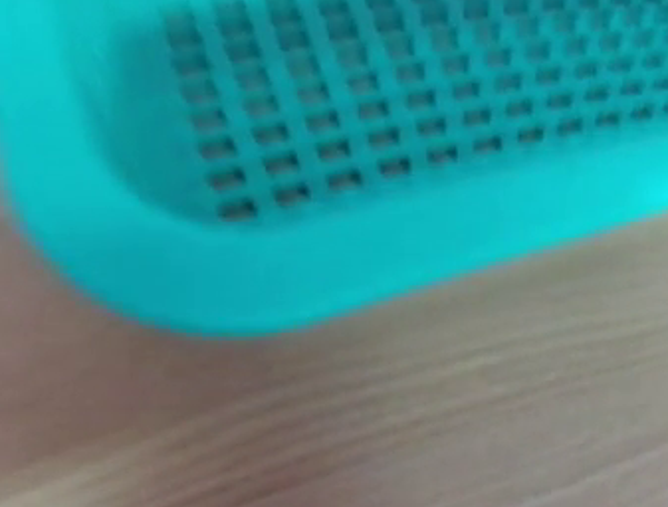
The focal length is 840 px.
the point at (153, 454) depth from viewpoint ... 19.1 cm
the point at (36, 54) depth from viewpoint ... 10.4 cm
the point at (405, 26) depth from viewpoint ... 24.3 cm
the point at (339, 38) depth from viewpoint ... 23.6 cm
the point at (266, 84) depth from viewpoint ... 22.7 cm
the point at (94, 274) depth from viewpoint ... 9.8 cm
